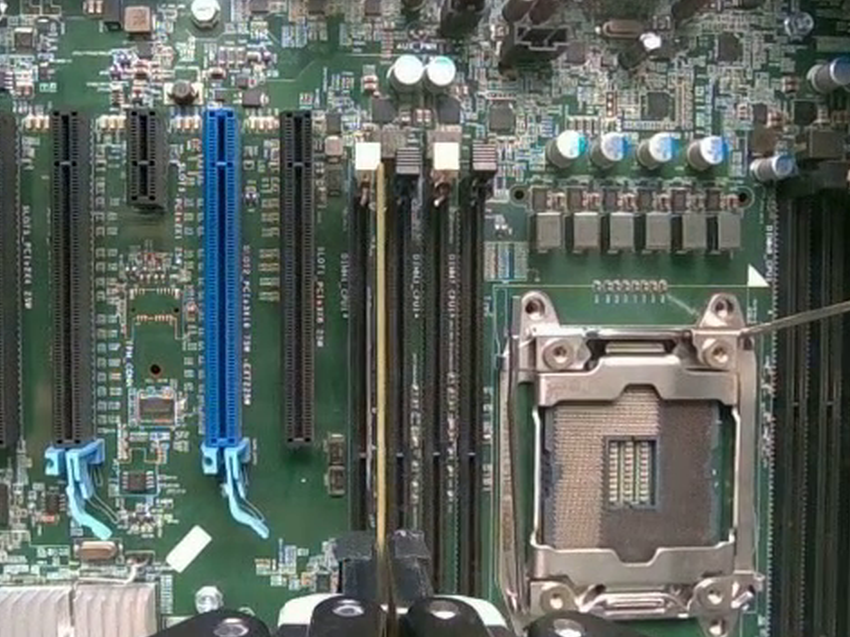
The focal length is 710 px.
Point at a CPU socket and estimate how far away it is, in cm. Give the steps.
Pixel: (641, 486)
Endpoints: (632, 327), (637, 619)
Size in the image = sqrt((637 - 632)**2 + (619 - 327)**2) = 292 px
True size ~ 8.5 cm
Distance from the camera = focal length * true size / size in the image = 710 * 8.5 / 292 = 20.7 cm
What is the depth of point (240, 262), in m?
0.20
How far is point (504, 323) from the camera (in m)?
0.20
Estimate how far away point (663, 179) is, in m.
0.21
